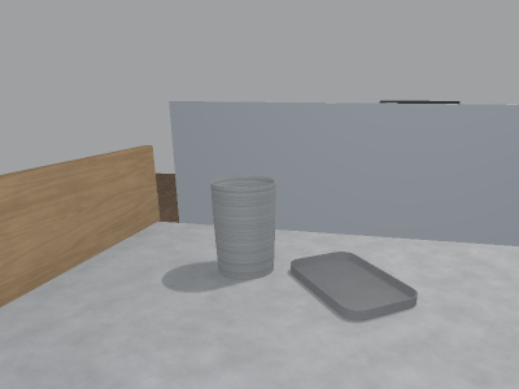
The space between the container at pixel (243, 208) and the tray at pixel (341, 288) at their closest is 0.04 m.
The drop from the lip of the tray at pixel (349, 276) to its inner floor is 0.02 m.
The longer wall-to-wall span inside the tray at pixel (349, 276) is 0.26 m.
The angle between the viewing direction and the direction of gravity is 77 degrees.
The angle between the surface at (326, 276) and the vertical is 90 degrees.
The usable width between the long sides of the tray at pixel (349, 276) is 0.16 m.
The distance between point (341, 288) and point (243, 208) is 0.26 m.
